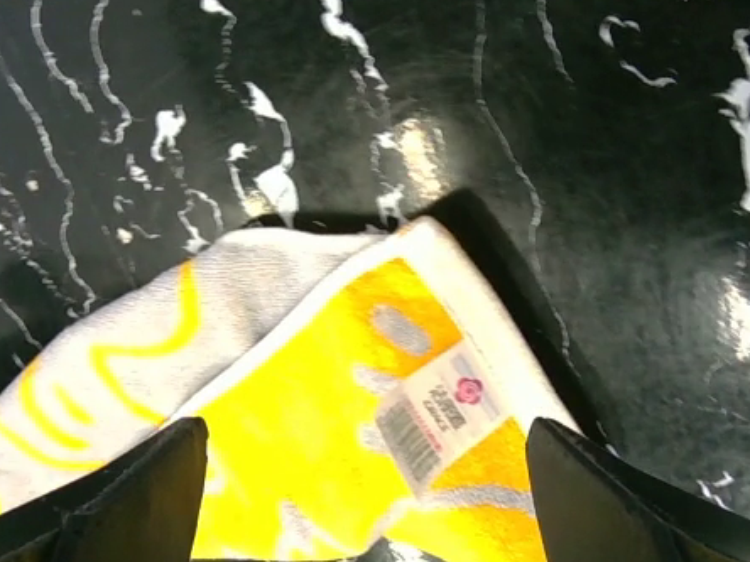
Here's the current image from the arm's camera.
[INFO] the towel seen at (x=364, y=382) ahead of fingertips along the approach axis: 5.2 centimetres
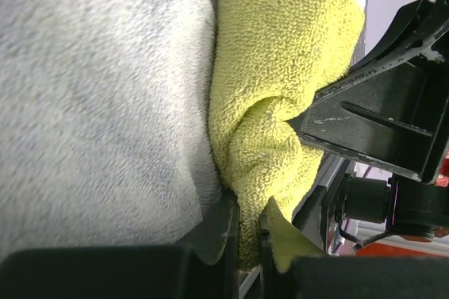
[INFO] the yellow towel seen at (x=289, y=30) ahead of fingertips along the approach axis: 3.8 centimetres
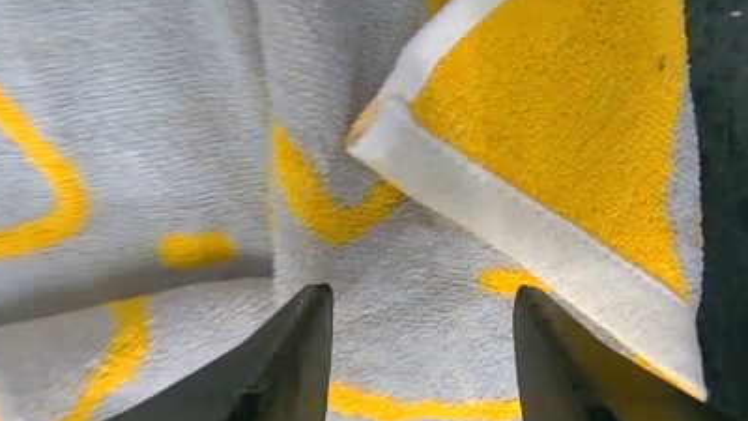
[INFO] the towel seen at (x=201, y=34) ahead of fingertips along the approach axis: 4.7 centimetres
